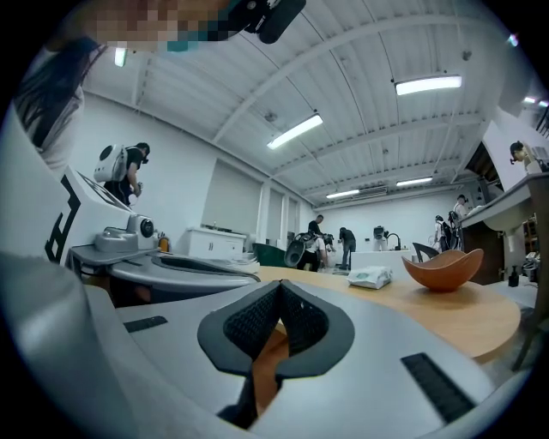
Q: depth from camera for pixel 365,249
(Unit: meters) Tell me briefly.
A: Roughly 4.00 m from the viewpoint.
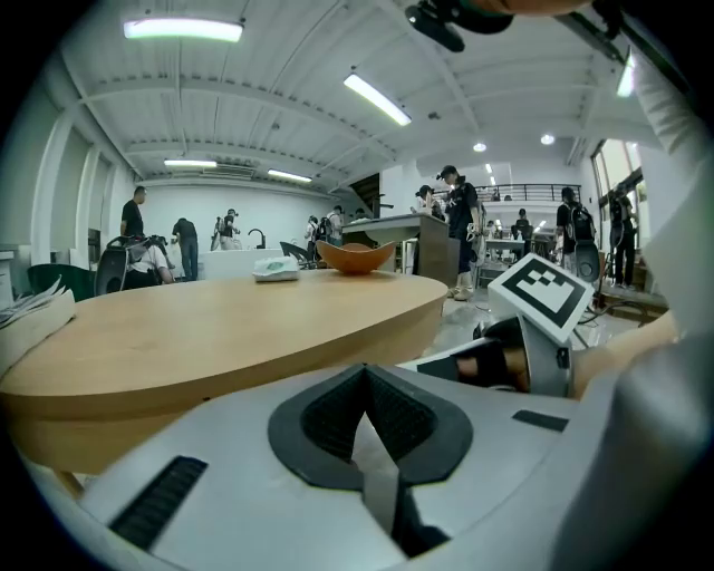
Q: depth from camera for pixel 230,186
(Unit: meters) Tell me briefly.
A: Roughly 3.35 m from the viewpoint.
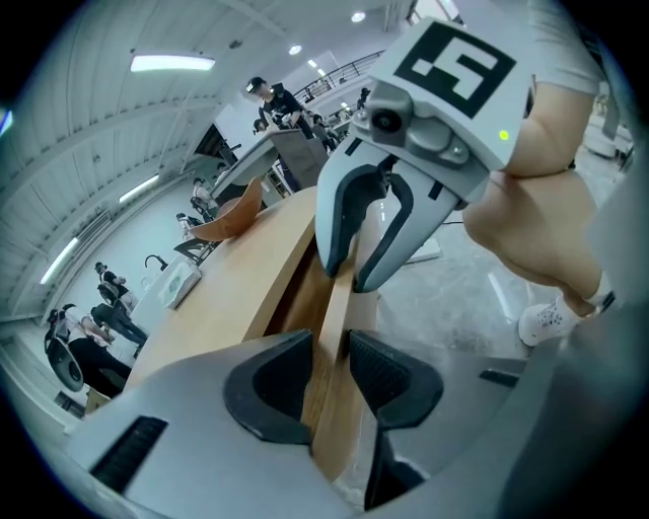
Q: depth from camera for pixel 290,217
(Unit: meters) Tell me briefly.
A: Roughly 0.24 m from the viewpoint.
